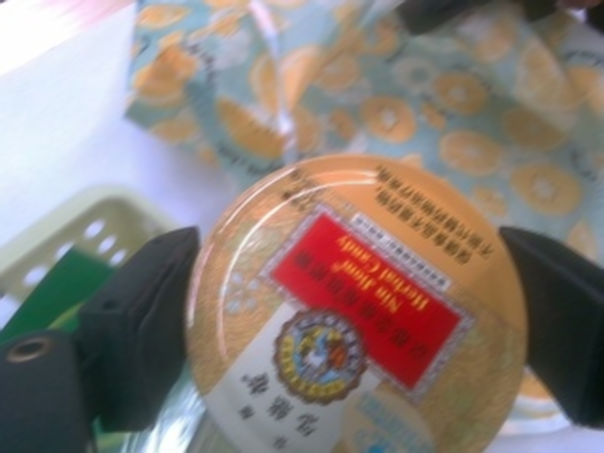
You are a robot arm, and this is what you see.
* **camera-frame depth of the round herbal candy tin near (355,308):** 0.071 m
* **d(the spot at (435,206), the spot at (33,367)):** 0.068 m
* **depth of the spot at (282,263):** 0.073 m
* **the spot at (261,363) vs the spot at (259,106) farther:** The spot at (259,106)
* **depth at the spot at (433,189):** 0.076 m
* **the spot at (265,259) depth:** 0.073 m
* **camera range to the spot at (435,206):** 0.075 m
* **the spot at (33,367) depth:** 0.056 m
